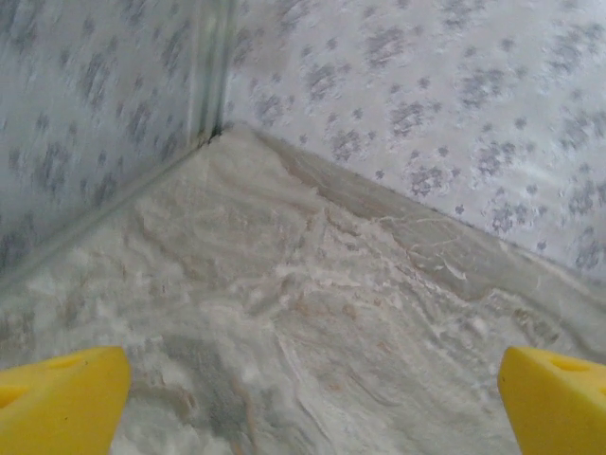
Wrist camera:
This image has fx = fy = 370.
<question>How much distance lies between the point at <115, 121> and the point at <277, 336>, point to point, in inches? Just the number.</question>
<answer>10.8</answer>
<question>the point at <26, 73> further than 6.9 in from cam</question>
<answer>yes</answer>
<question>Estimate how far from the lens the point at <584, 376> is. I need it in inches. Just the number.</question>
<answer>2.8</answer>
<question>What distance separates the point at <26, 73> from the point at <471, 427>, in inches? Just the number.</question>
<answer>17.0</answer>
